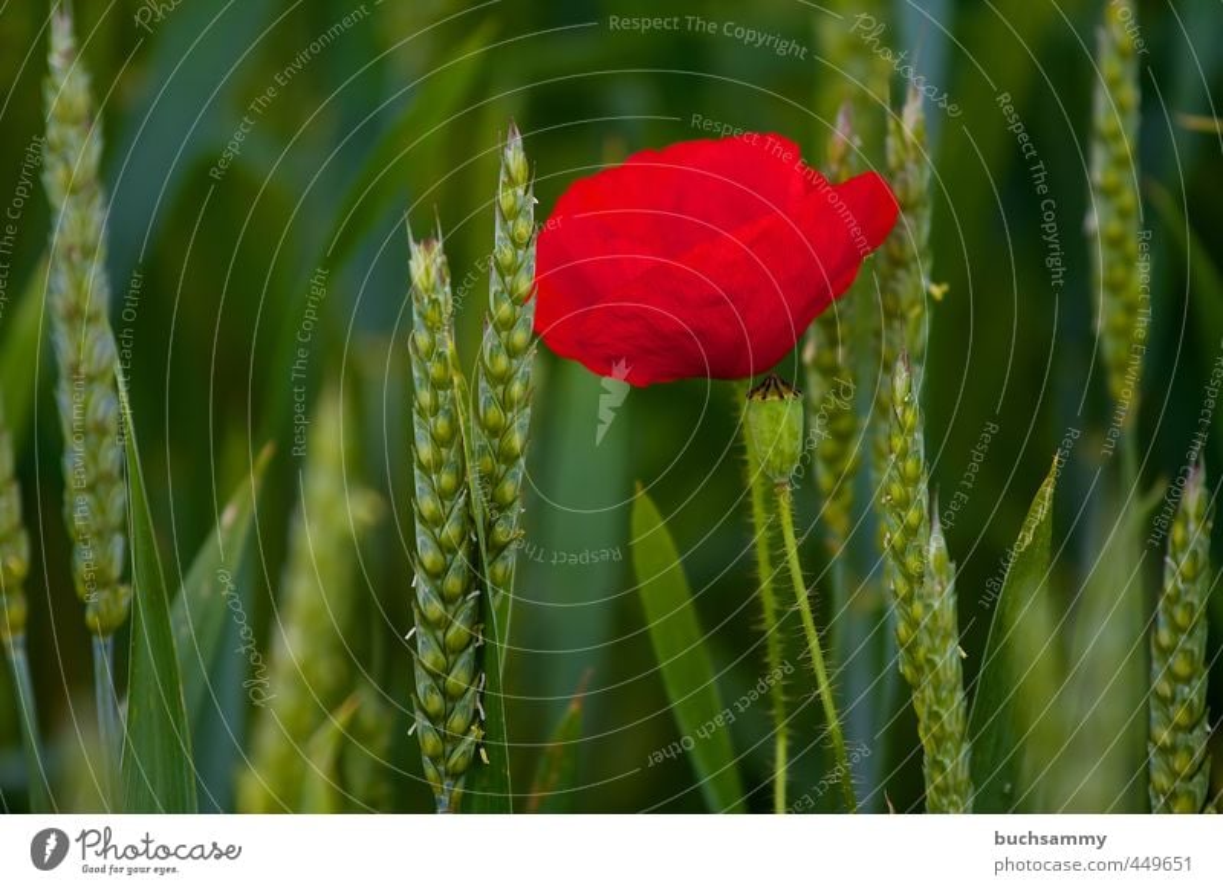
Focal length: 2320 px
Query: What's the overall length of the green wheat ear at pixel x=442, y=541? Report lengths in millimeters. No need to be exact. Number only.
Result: 79
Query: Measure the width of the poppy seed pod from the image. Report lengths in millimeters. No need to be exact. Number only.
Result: 8
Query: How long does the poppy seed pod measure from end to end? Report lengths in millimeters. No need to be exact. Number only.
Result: 16
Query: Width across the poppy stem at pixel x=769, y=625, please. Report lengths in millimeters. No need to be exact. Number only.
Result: 2
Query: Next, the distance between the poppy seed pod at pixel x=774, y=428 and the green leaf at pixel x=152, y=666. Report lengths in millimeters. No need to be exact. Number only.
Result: 101
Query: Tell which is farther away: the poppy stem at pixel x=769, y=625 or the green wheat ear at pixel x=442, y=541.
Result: poppy stem
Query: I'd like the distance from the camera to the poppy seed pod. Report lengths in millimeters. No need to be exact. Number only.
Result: 342
